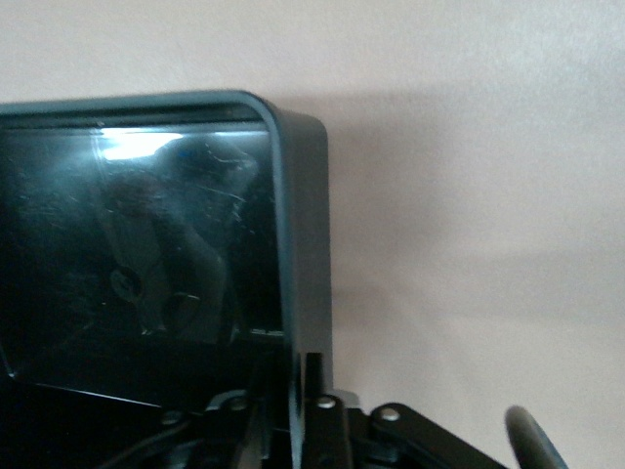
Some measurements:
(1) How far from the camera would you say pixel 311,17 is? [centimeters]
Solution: about 18.9 cm
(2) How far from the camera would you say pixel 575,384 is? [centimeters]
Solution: about 21.5 cm
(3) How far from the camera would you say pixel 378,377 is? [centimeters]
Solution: about 24.6 cm
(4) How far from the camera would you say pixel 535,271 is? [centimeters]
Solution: about 20.1 cm
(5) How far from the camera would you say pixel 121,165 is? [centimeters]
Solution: about 24.0 cm
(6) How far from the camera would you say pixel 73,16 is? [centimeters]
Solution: about 21.9 cm
